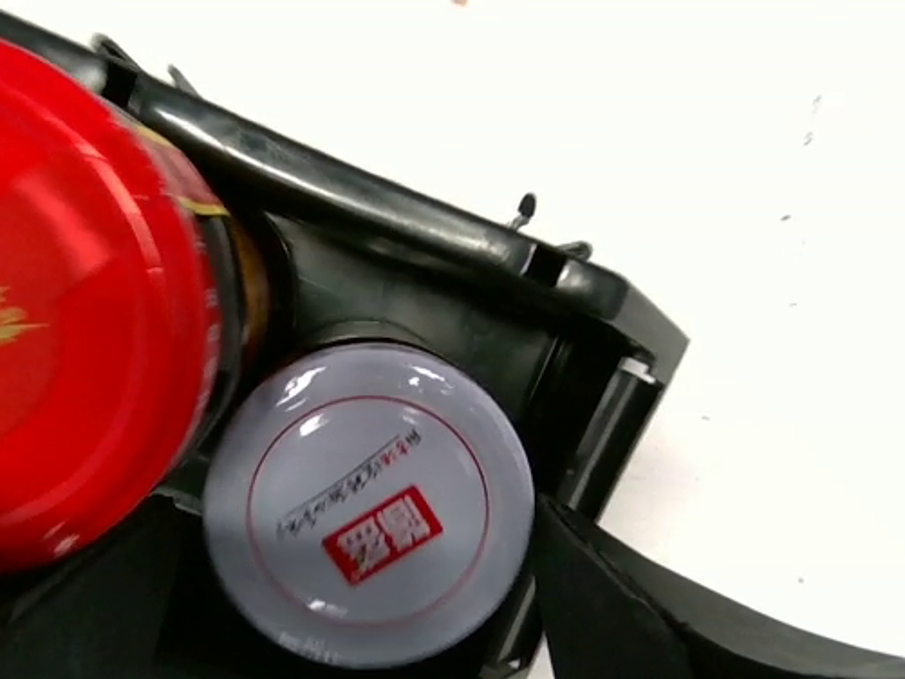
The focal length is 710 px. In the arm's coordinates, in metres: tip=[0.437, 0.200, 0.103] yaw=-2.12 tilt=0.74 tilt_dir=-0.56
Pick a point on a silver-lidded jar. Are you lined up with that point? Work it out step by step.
Silver-lidded jar: at (369, 506)
Going straight down, the gripper lands at: (353, 513)
Offset right in the image ≈ 0.004 m
Offset up in the image ≈ 0.006 m
Image right, in the arm's axes = (cos(yaw), sin(yaw)) = (cos(-2.12), sin(-2.12)) = (-0.522, -0.853)
Image up, in the arm's axes = (-sin(yaw), cos(yaw)) = (0.853, -0.522)
Move = offset right × image right + offset up × image up = 0.004 × (-0.522, -0.853) + 0.006 × (0.853, -0.522) = (0.003, -0.007) m
Target = tip + move = (0.437, 0.200) + (0.003, -0.007) = (0.440, 0.193) m
Distance to move = √(0.003² + (-0.007)²) = 0.008 m
Lined up (within 0.02 m)? 0.008 < 0.02, so yes
